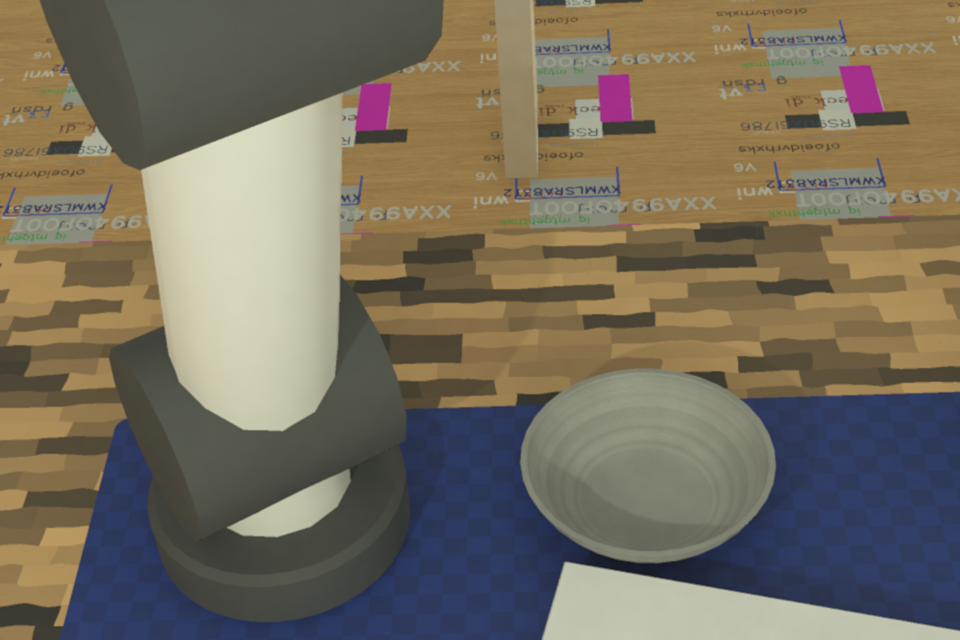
(1) Could you estimate how much farther the bowl @ <648, 464> is from the camera than the spot at <413, 59>?
Solution: 27.9 centimeters
(2) Compute the depth of the spot at <636, 466> in camera coordinates.
Solution: 80.7 centimeters
(3) So is the spot at <209, 340> further from the camera than 38 centimeters, would you say? (Y/N)
Solution: Y
(4) How much distance separates the camera from the spot at <179, 536>?
Solution: 75.0 centimeters
